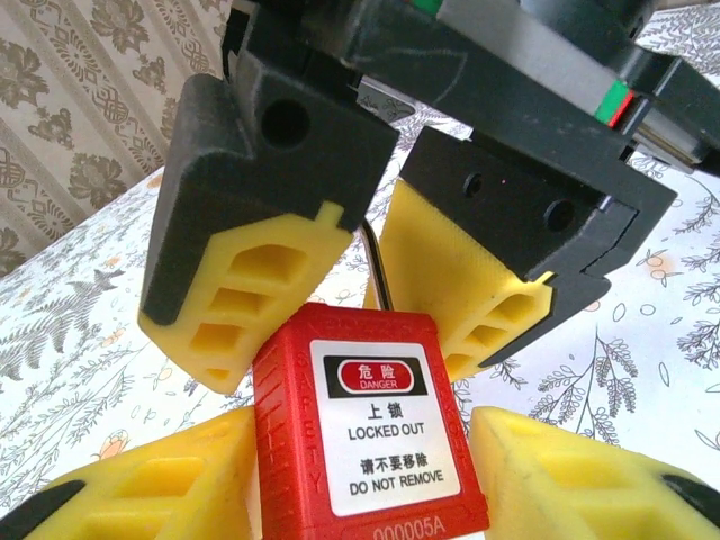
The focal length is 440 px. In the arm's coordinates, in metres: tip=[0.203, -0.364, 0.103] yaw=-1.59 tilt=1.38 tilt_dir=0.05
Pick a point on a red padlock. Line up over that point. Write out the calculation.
Red padlock: at (371, 428)
Spot straight below the gripper: (372, 431)
Gap right in the image ≈ 0.003 m
Gap up in the image ≈ -0.007 m
Image right, in the arm's axes = (cos(yaw), sin(yaw)) = (cos(-1.59), sin(-1.59)) = (-0.019, -1.000)
Image up, in the arm's axes = (-sin(yaw), cos(yaw)) = (1.000, -0.019)
Move = gap right × image right + gap up × image up = 0.003 × (-0.019, -1.000) + (-0.007) × (1.000, -0.019) = (-0.007, -0.003) m
Target = tip + move = (0.203, -0.364) + (-0.007, -0.003) = (0.196, -0.367) m
Distance to move = √((-0.007)² + (-0.003)²) = 0.008 m
Lined up to begin with (within 0.02 m)? 0.008 < 0.02, so yes
